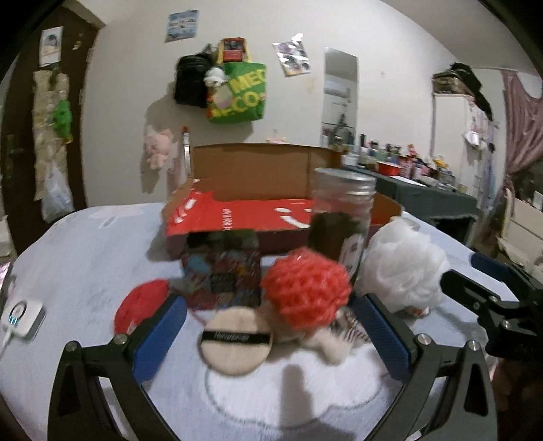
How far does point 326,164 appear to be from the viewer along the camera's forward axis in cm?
49.9

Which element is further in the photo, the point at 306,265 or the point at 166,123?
the point at 166,123

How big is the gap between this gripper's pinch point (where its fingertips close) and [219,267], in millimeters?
57

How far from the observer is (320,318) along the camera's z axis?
0.120 m

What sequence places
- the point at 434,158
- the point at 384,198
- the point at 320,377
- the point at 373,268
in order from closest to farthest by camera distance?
the point at 320,377 → the point at 373,268 → the point at 384,198 → the point at 434,158

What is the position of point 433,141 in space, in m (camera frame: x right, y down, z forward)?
(1.641, -0.956, 1.476)

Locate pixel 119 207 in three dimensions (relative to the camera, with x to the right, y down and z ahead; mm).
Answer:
(-404, -75, 441)

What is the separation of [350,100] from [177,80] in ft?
3.915

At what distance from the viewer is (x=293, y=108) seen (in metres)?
1.194

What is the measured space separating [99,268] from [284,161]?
1.448 ft

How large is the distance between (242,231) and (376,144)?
1.340 metres

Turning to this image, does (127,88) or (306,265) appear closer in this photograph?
(306,265)

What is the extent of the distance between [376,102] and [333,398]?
1.830m

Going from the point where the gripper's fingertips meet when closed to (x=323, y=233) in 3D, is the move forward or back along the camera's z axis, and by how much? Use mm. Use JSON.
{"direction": "forward", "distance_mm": 43}

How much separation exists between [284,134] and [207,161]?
98.6 centimetres

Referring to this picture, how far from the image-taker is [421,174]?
1224 mm

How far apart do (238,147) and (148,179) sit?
105.3 cm

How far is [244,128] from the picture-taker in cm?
119.4

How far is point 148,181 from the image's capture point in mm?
1183

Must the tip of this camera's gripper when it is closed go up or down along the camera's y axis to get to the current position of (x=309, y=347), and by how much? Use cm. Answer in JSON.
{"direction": "down", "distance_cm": 5.6}

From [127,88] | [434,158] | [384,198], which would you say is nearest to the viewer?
[384,198]

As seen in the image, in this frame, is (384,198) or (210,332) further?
(384,198)

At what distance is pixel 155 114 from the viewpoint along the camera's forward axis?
100.5 cm

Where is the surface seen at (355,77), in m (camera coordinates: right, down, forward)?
(0.632, -1.199, 1.150)

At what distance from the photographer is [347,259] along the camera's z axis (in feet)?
0.579

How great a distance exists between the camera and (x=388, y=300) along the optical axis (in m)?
0.148

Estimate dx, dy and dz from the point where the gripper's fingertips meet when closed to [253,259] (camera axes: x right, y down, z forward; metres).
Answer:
(-0.015, -0.015, 0.043)
